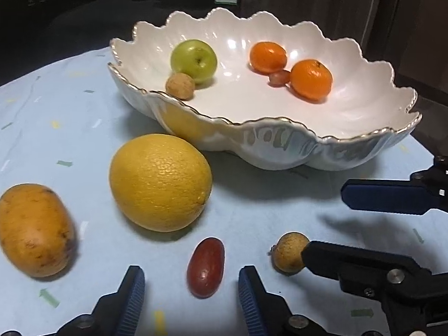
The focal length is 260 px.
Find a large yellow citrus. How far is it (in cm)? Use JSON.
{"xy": [160, 179], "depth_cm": 12.8}
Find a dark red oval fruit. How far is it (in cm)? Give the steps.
Pixel: (206, 266)
Edge pixels: (201, 298), (209, 237)
Apparent size = √((209 - 201)² + (298 - 237)²) = 62 px
Real size ≈ 3.3 cm
Depth = focal length · real size / apparent size = 260 · 3.3 / 62 = 13.8 cm
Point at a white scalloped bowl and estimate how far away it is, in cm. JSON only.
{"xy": [367, 96], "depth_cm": 22.0}
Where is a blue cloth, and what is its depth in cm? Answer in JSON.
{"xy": [53, 127], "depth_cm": 22.4}
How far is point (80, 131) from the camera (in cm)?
22.0
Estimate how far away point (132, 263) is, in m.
0.147
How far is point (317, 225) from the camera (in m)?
0.162
